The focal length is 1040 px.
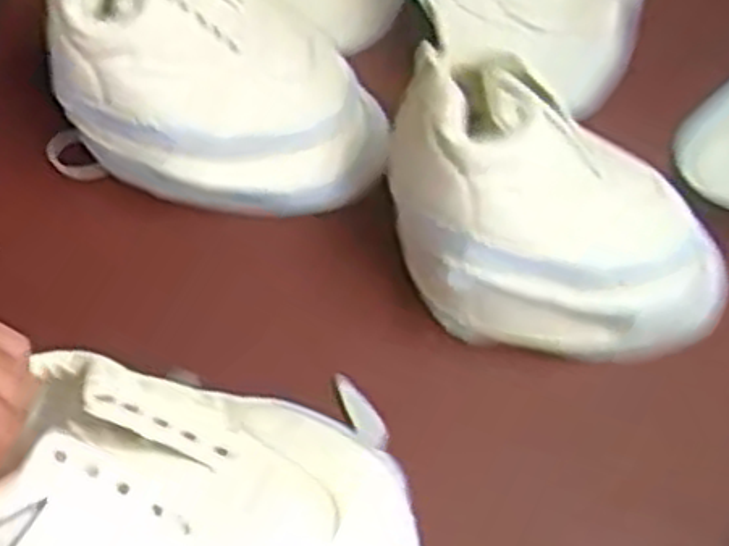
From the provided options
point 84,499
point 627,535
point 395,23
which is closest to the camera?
point 84,499

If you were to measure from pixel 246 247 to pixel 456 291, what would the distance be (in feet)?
0.503

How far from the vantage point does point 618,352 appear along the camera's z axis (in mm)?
663

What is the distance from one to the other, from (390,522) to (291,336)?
0.250 meters

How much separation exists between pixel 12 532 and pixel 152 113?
0.318 meters

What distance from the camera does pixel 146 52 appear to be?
0.641 m

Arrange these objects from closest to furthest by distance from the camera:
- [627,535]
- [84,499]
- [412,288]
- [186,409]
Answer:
[84,499] → [186,409] → [627,535] → [412,288]

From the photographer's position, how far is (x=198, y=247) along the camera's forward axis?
71.1 cm

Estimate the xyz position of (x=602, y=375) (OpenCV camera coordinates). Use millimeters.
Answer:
(149, 65, 660)

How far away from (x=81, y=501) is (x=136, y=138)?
301 mm

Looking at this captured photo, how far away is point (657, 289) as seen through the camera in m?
0.650

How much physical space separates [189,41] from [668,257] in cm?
33.1

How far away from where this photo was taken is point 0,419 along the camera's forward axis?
0.427 metres

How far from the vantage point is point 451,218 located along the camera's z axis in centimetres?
61.4

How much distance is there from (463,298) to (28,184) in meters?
0.307

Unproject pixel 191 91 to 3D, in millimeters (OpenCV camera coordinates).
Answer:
(-110, -116, 657)

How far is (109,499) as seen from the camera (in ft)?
1.387

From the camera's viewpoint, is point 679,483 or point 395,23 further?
point 395,23

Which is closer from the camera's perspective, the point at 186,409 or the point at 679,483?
the point at 186,409

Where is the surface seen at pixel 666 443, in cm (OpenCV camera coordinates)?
(18.2, 10.3, 63.6)

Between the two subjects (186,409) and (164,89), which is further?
(164,89)

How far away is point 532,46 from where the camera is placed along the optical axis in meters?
0.778

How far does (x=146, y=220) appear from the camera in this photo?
714mm
